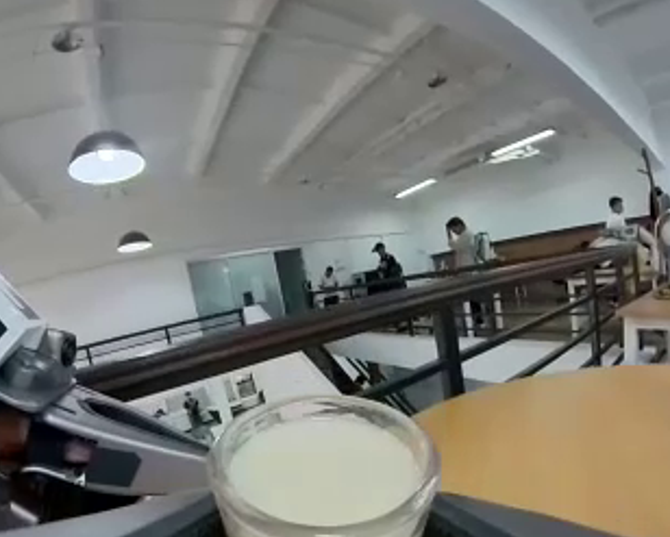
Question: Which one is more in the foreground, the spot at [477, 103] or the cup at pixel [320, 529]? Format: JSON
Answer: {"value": "cup at pixel [320, 529]"}

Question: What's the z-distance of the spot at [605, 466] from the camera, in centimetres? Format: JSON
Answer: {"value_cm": 30.1}

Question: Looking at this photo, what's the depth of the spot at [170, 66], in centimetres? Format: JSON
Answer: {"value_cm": 318.0}

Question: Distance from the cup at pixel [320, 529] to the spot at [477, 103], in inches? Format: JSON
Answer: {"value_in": 218.0}

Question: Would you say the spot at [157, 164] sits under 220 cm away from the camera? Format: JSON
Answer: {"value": false}

